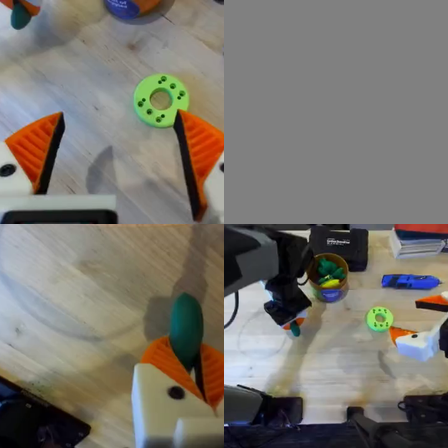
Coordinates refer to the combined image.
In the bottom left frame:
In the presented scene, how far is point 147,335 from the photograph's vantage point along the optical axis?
9.64 inches

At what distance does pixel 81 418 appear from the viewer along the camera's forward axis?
1.124ft

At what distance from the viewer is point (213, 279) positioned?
201mm

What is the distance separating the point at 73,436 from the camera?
0.352 meters

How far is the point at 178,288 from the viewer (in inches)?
8.30

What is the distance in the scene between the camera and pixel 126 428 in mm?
340

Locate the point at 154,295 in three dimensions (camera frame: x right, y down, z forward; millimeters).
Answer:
(42, -40, 218)

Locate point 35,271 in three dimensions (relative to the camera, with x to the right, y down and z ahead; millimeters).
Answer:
(-74, -63, 227)

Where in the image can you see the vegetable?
[186, 330]

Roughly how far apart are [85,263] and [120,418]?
0.223 metres

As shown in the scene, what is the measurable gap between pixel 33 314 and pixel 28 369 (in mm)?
87

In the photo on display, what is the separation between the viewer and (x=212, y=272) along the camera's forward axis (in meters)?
0.198

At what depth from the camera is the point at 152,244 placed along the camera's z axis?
0.194 meters

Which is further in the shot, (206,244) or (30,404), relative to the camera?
(30,404)

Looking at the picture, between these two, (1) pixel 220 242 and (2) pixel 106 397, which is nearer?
(1) pixel 220 242

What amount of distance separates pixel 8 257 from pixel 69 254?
0.061m

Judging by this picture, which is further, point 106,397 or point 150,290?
point 106,397

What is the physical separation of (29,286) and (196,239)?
16.5cm
